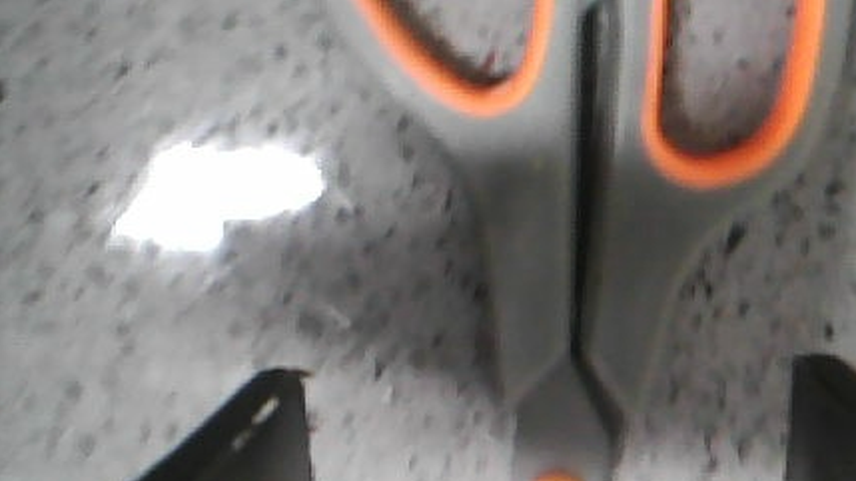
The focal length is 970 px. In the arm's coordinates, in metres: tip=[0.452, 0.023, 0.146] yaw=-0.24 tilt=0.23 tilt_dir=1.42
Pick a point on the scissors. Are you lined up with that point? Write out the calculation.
Scissors: at (593, 208)
Spot straight below the gripper: (553, 349)
Error right in the picture ~ 0.007 m
Error up in the picture ~ 0.021 m
Picture right, in the arm's axes = (cos(yaw), sin(yaw)) = (cos(-0.24), sin(-0.24)) = (0.971, -0.238)
Picture up, in the arm's axes = (-sin(yaw), cos(yaw)) = (0.238, 0.971)
Move = error right * picture right + error up * picture up = 0.007 * (0.971, -0.238) + 0.021 * (0.238, 0.971) = (0.012, 0.019) m
Target = tip + move = (0.452, 0.023) + (0.012, 0.019) = (0.464, 0.042) m
Length of the move = sqrt(0.012**2 + 0.019**2) = 0.022 m
Lined up (within 0.02 m)? 0.022 >= 0.02, so no
